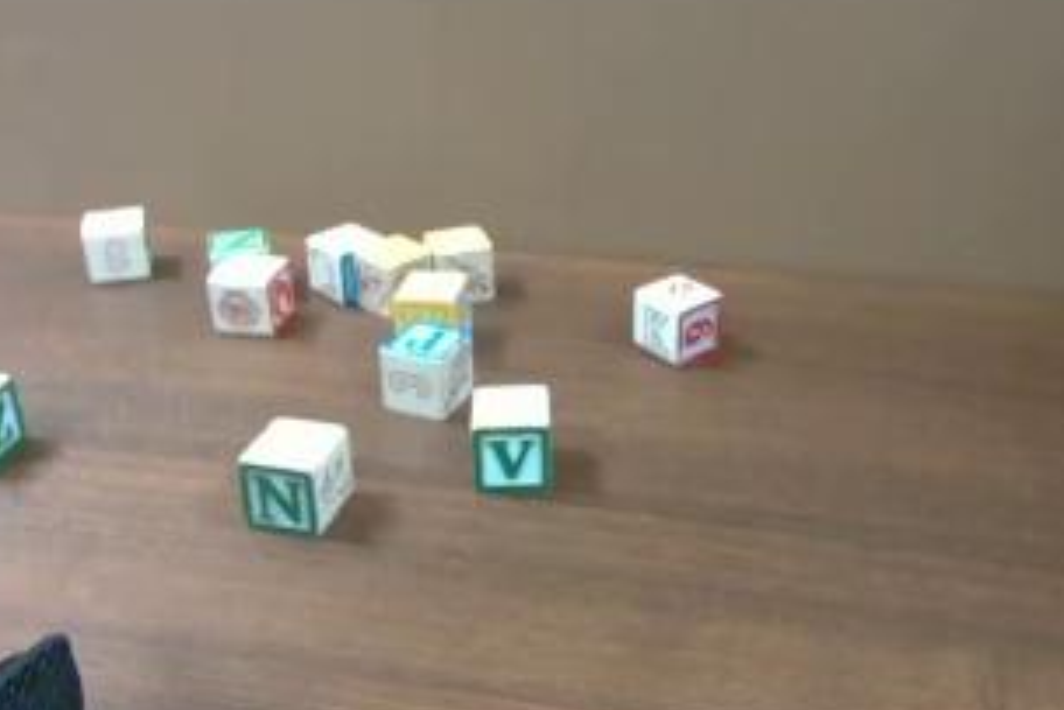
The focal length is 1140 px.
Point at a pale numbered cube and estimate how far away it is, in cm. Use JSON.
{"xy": [677, 302], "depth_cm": 53.1}
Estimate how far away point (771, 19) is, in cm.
58.0
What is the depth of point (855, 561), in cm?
40.7
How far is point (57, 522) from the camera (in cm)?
41.8
